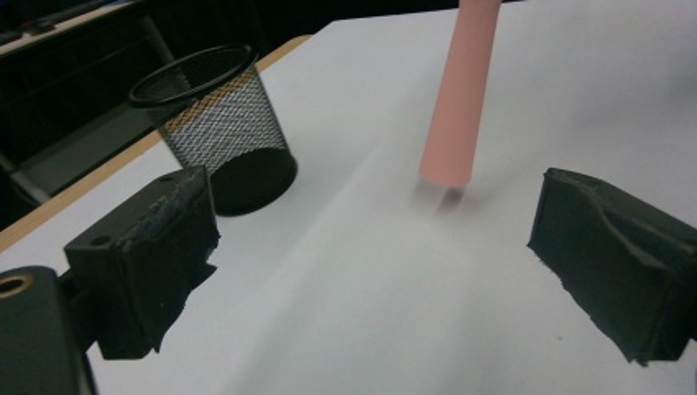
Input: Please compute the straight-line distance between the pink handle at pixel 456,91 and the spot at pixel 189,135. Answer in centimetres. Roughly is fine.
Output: 17 cm.
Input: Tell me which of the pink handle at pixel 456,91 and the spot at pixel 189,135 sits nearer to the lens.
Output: The pink handle at pixel 456,91.
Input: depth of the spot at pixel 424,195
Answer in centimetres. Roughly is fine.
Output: 24 cm.
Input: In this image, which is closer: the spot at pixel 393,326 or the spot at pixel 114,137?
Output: The spot at pixel 393,326.
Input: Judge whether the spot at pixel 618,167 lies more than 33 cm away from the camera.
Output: No.
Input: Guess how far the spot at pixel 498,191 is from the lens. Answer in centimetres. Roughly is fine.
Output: 22 cm.
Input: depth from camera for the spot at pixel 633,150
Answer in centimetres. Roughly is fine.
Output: 22 cm.
